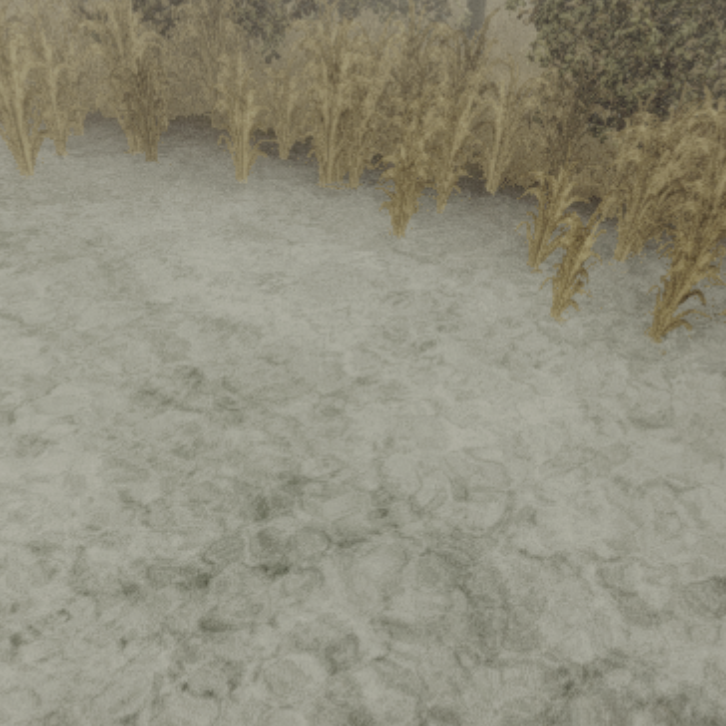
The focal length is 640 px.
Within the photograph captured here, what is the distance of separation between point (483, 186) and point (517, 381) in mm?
4694

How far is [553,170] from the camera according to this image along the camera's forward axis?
33.3 ft

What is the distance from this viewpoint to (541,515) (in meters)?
4.91

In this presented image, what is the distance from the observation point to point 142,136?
9.46 metres

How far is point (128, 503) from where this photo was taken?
15.1 feet

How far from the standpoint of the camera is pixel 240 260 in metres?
7.72

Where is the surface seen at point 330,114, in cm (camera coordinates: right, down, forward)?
(-47, -323, 910)

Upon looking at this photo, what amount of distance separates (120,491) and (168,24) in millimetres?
8666

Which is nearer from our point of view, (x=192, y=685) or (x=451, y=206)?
(x=192, y=685)

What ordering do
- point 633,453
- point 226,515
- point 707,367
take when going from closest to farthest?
point 226,515
point 633,453
point 707,367

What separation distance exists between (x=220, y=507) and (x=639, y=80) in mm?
8162

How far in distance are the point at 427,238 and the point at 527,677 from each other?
596cm

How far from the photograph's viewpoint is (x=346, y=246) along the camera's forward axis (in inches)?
325

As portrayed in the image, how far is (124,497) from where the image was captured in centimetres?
465

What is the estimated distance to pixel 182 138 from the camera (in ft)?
34.9

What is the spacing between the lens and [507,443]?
556 cm

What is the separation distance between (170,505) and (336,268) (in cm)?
397

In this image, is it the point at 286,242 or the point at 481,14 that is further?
the point at 481,14

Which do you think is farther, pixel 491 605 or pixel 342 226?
pixel 342 226

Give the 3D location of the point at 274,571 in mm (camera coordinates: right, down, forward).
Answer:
(-620, 1457, 4249)

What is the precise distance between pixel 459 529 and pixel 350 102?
617 centimetres

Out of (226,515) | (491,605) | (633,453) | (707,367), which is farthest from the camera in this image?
(707,367)

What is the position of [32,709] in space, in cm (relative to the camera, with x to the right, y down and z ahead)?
(-189, 197, 330)
